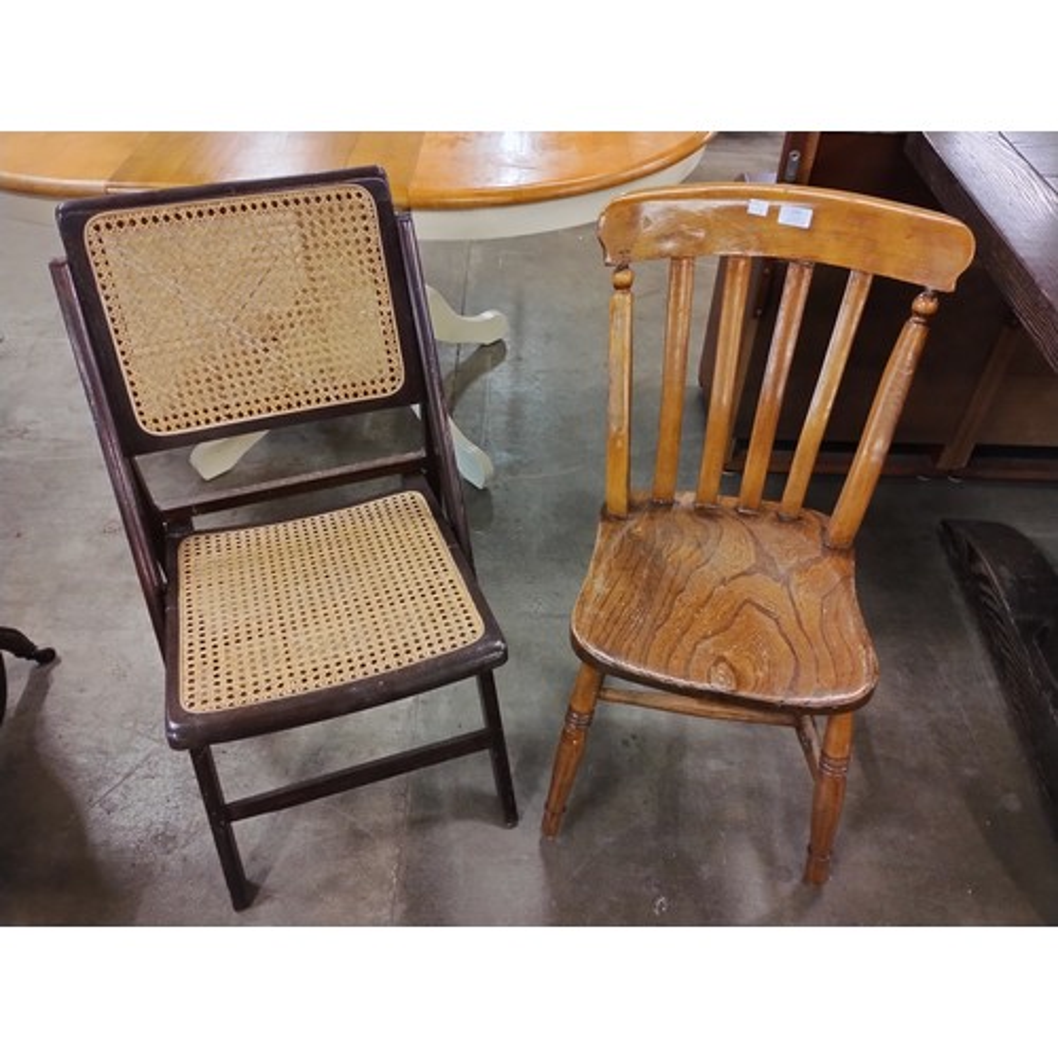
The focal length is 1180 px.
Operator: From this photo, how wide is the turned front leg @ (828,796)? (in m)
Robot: 0.04
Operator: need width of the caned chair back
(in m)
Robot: 0.41
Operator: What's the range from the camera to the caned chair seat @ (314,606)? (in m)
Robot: 1.52
